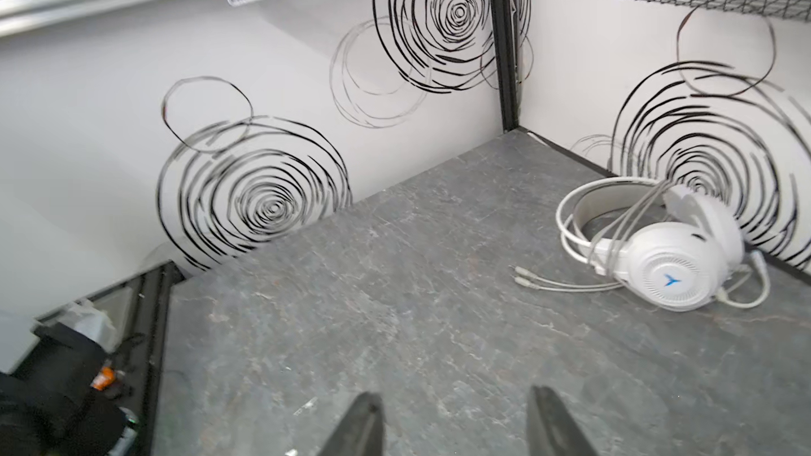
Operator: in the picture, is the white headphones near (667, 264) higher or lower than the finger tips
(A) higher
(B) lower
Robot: (A) higher
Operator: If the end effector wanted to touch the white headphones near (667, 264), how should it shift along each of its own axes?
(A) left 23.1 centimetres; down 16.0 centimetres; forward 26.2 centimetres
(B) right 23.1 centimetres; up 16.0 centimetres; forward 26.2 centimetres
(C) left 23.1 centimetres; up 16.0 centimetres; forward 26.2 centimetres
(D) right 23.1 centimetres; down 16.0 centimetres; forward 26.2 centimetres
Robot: (D) right 23.1 centimetres; down 16.0 centimetres; forward 26.2 centimetres
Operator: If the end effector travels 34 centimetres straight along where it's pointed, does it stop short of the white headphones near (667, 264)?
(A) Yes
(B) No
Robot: (B) No
